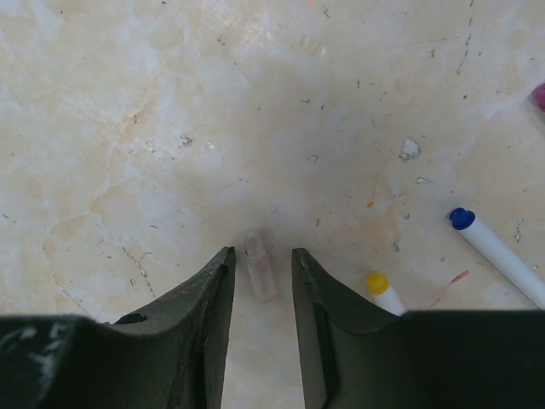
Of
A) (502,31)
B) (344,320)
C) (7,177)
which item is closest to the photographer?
(344,320)

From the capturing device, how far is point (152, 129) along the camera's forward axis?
13.3 centimetres

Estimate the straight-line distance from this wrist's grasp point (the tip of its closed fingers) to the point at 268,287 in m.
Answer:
0.020

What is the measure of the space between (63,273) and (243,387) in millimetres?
109

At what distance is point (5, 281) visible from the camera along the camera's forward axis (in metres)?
0.159

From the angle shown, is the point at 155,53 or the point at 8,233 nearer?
the point at 155,53

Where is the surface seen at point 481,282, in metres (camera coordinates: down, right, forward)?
(0.035, 0.098, 0.155)

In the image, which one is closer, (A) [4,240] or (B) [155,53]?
(B) [155,53]

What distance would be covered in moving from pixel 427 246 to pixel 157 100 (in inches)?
5.13

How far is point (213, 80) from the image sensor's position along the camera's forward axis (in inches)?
4.98

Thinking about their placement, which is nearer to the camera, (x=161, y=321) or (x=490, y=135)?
(x=161, y=321)

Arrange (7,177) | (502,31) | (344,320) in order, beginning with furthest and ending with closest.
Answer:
(7,177) → (502,31) → (344,320)

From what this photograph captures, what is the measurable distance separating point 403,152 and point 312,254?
5.8 centimetres

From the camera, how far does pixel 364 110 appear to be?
130 mm

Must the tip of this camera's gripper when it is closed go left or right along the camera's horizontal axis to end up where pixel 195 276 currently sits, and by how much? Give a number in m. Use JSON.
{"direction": "left", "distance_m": 0.021}

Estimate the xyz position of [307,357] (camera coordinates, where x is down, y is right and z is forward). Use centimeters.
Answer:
(3.8, 0.9, 8.3)

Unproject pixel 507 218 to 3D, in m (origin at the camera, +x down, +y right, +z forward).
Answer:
(0.005, 0.103, 0.144)

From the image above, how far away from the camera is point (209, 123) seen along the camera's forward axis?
13.2 cm

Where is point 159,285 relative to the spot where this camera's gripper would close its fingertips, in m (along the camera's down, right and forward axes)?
(0.017, -0.050, 0.010)

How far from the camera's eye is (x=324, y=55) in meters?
0.123

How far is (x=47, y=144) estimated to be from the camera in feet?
0.445

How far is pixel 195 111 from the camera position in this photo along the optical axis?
0.131 metres

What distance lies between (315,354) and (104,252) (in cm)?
11.8

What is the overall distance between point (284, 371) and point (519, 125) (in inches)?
6.16

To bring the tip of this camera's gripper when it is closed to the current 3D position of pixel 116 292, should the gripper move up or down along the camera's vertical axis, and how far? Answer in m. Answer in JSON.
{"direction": "down", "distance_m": 0.021}

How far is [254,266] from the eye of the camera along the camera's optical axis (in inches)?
6.06

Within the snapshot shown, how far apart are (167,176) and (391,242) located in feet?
0.334
